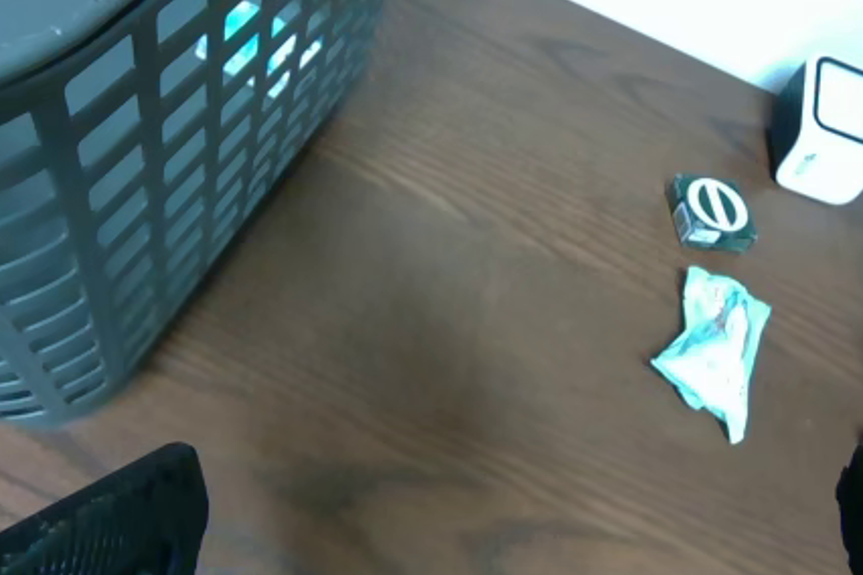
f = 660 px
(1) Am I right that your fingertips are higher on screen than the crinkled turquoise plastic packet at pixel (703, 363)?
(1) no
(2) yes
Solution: 1
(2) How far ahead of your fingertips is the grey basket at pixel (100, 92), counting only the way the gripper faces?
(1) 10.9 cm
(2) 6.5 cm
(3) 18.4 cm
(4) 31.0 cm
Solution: 1
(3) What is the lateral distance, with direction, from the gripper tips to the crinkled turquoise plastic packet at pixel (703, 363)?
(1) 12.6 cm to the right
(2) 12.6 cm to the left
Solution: 1
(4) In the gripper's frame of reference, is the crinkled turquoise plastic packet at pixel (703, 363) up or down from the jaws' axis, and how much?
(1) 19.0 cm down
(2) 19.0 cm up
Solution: 1
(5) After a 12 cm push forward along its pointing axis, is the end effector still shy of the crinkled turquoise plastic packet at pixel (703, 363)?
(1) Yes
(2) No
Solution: 1
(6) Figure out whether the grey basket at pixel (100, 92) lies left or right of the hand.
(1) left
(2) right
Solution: 1
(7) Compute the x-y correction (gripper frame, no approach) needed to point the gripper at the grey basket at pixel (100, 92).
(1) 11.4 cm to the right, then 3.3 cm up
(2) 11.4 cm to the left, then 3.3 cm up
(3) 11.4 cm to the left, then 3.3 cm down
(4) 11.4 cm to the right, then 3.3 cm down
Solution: 2
